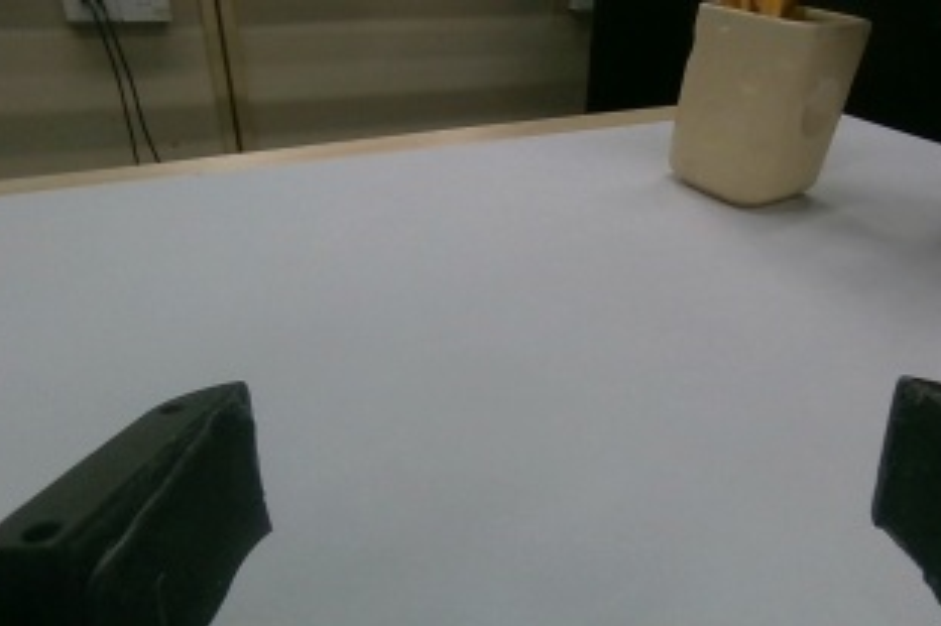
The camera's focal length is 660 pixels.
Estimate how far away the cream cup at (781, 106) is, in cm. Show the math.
True size: about 10.1 cm
Edge pixels: (681, 84), (840, 120)
Size in pixels = sqrt((840 - 681)^2 + (120 - 84)^2) = 163 px
Distance from the camera = focal length * true size / size in pixels = 660 * 10.1 / 163 = 40.9 cm
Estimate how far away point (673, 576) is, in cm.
18.7
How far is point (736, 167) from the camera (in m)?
0.406
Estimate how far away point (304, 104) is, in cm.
147.2
